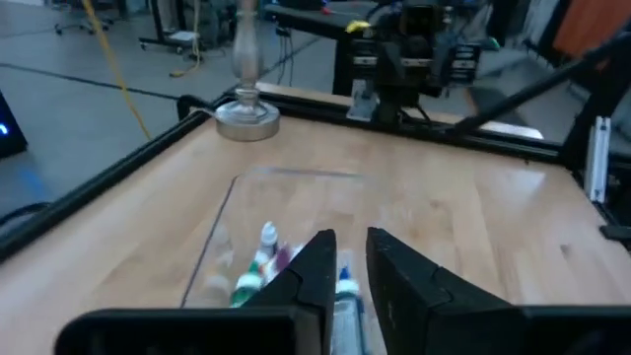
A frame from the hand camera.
Operator: What depth would a depth sensor at the camera report for pixel (249,64)? (Unit: inches)
Robot: 22.9 inches
Operator: From the camera's point of view, is pixel (594,248) or the bottles at pixel (266,257) farther away?
Robot: pixel (594,248)
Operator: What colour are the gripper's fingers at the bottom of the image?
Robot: The gripper's fingers are black.
Operator: Find the distance between pixel (406,204) and the camera. (Unit: inches)
Robot: 18.9 inches
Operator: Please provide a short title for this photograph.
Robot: Gripper Above a Workshop Table
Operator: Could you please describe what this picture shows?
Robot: The picture shows a black gripper over a light wooden tabletop with a clear container holding several small bottles, with a metallic post and robotic equipment standing near the far edge.
